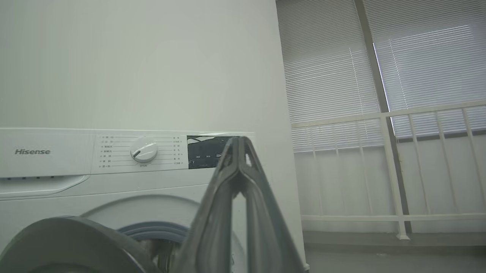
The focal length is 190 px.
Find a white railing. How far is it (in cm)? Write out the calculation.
Pixel: (399, 218)
Endpoints: (388, 112), (403, 239)
Apparent size = √((403 − 388)² + (239 − 112)²) = 128 px
Actual size ≈ 98.5 cm
Depth = focal length × actual size ÷ apparent size = 190 × 98.5 ÷ 128 = 146.2 cm
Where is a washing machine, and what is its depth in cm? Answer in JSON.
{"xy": [122, 178], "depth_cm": 39.0}
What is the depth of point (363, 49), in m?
1.429
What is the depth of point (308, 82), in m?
1.579
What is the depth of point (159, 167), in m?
0.427
